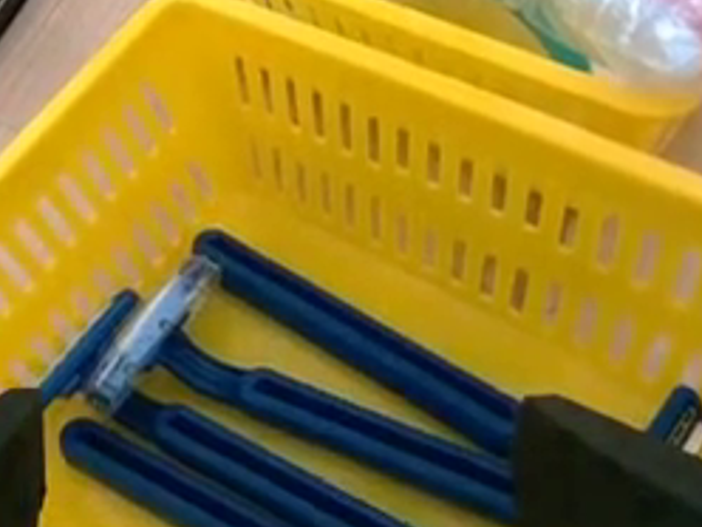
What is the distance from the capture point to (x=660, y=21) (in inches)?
6.32

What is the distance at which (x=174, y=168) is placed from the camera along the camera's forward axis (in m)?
0.211

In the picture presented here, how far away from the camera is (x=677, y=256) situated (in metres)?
0.166

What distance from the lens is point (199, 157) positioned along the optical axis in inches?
8.51

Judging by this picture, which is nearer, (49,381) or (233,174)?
(49,381)

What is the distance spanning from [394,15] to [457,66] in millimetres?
17

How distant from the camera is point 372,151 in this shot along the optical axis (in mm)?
194

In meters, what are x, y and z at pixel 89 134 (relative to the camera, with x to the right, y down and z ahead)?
(-0.056, -0.028, 0.189)

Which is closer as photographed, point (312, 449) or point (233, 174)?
point (312, 449)

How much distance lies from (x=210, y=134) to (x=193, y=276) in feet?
0.113

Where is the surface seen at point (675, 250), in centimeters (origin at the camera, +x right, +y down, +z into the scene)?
(5.3, -0.2, 16.5)

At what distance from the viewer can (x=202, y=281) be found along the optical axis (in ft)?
0.681

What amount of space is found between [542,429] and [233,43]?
121 mm

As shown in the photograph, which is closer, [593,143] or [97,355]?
[593,143]

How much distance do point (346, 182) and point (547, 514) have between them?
0.116m

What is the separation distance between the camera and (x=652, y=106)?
0.164 metres

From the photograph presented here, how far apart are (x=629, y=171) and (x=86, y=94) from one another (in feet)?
0.344

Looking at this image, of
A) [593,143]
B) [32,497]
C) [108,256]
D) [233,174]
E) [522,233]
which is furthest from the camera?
[233,174]

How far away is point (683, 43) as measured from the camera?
0.157m

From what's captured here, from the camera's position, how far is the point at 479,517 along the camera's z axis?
0.619 ft

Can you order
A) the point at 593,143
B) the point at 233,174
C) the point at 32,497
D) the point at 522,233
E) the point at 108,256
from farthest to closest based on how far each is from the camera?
the point at 233,174 → the point at 108,256 → the point at 522,233 → the point at 593,143 → the point at 32,497

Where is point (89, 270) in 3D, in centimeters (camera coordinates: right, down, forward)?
(-6.0, 0.2, 20.2)

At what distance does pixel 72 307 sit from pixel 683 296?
12.3 cm
